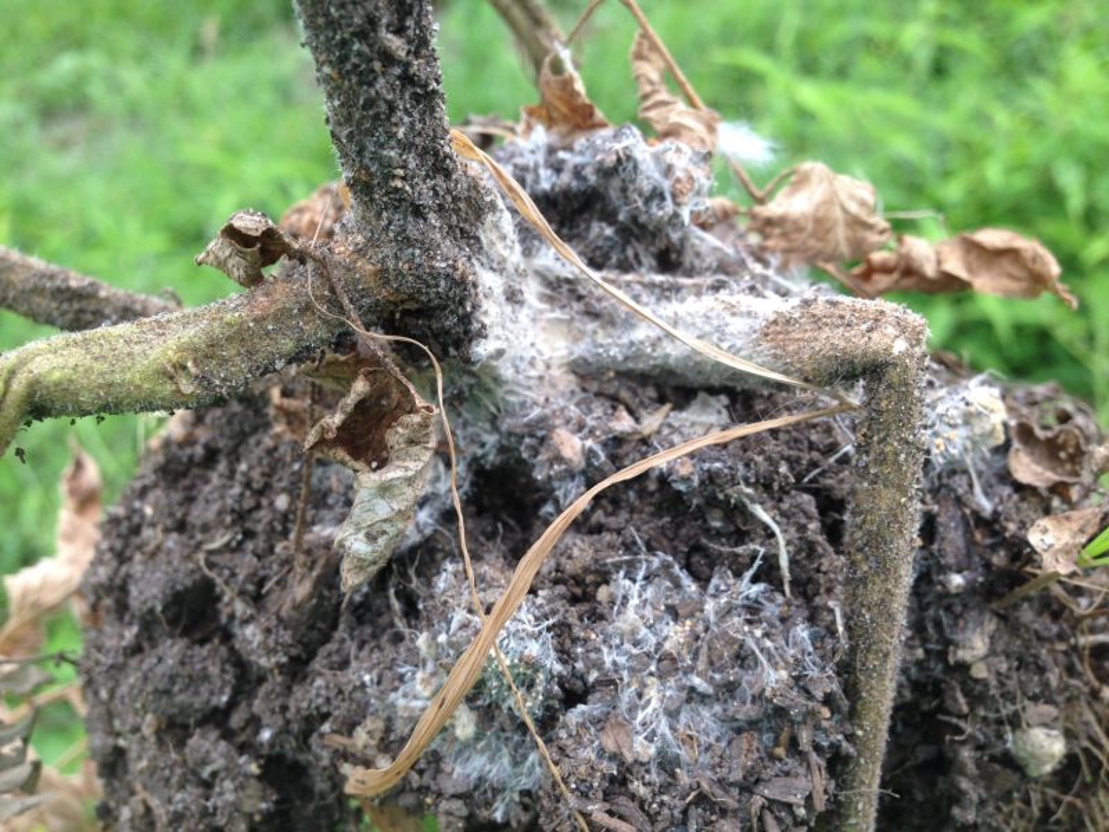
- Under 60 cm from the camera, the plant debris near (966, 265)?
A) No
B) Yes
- B)
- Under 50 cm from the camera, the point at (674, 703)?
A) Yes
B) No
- A)
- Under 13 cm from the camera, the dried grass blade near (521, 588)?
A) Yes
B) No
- B)
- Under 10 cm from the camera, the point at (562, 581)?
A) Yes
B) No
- B)
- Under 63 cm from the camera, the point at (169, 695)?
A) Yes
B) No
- A)
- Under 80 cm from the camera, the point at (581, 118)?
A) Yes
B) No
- A)
